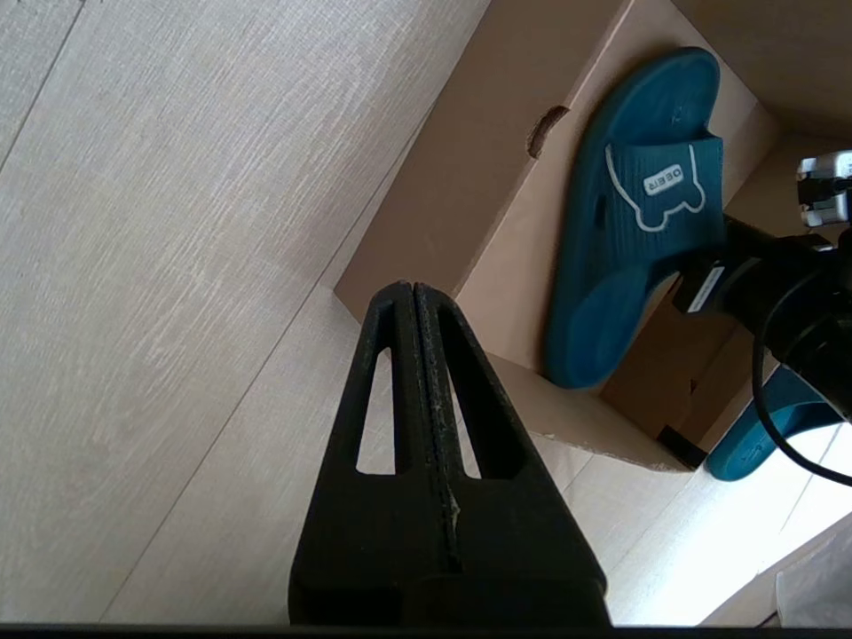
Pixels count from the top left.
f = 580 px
More than 0.078 m wide: is that true of the slipper located at 642,198? (Y/N)

Y

please estimate depth for the slipper located at 642,198
Use meters.

0.419 m

Roughly how long would you say the slipper located at 642,198 is (meters)?

0.244 m

From this vantage point, how far off is the shoebox (meters)?

0.415 m

